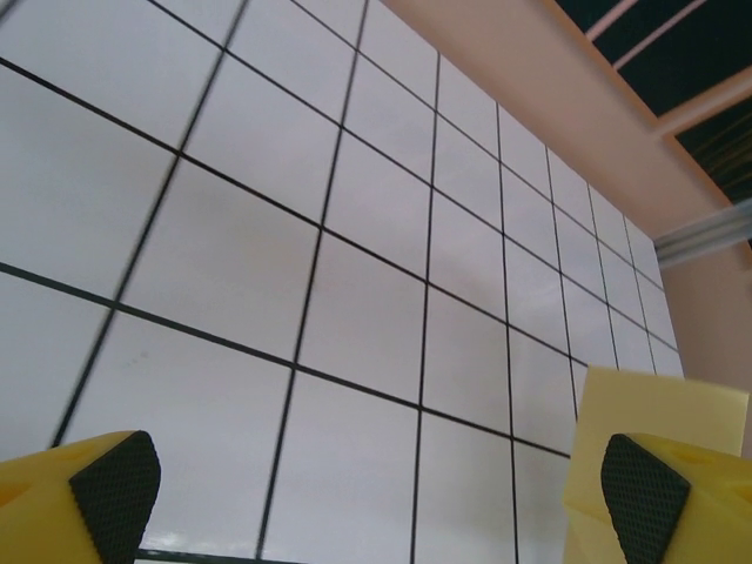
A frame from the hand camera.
Check: the sheet located at (658, 405) lies to the left of the end effector? Answer yes or no.
Answer: No.
How far should the end effector advance along its axis to be level with the sheet located at (658, 405) in cm? Tell me briefly.
Answer: 14.8cm or so.
